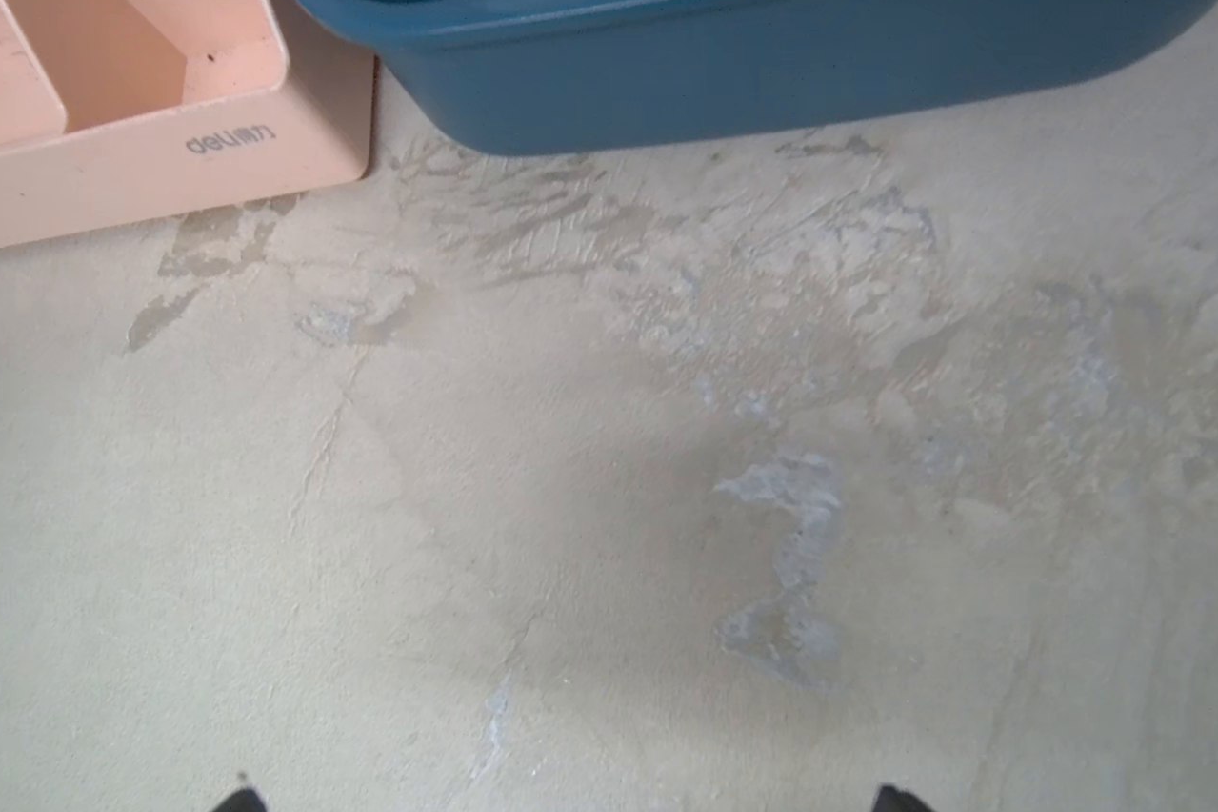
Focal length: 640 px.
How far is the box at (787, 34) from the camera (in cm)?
15.0
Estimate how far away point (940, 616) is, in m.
0.163
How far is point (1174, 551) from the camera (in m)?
0.153
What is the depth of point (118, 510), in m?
0.234
